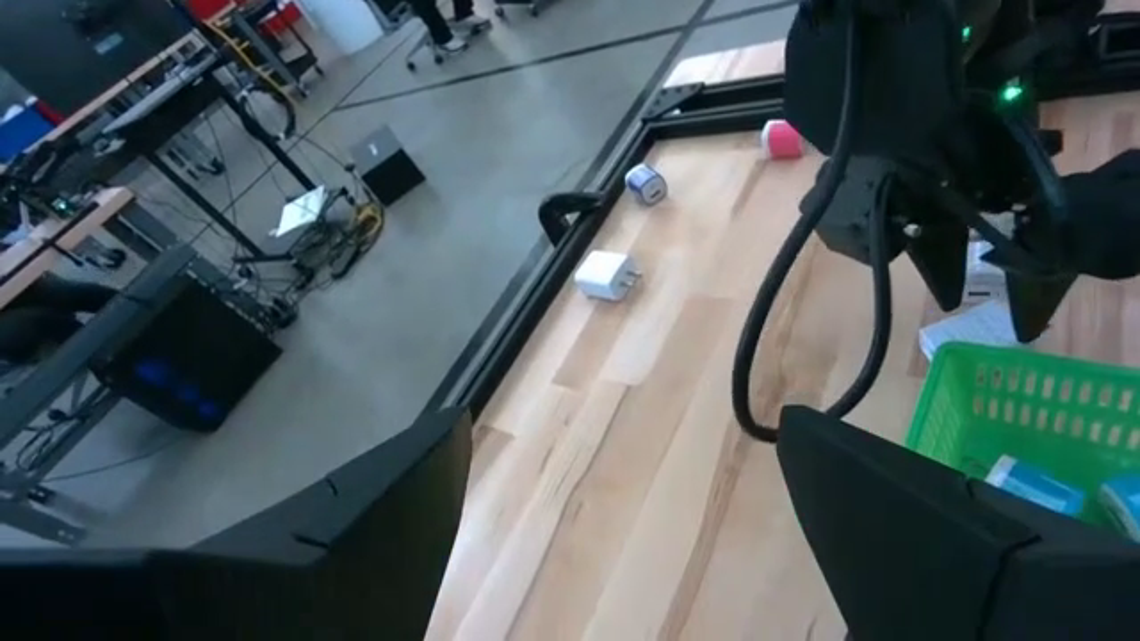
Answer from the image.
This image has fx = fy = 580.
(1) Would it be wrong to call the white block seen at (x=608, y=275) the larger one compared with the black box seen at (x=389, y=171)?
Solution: yes
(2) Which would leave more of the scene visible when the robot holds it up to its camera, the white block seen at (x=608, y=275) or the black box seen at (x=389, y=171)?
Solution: the white block
